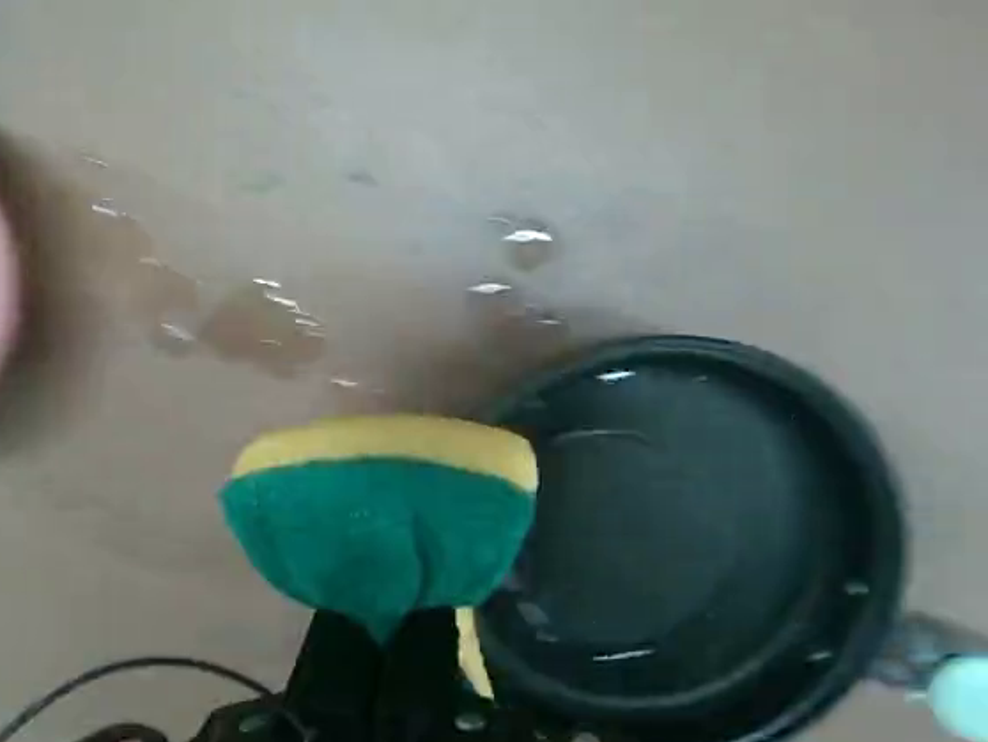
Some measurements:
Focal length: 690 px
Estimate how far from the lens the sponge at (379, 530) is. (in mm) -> 138mm
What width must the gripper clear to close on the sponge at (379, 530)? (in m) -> 0.062m
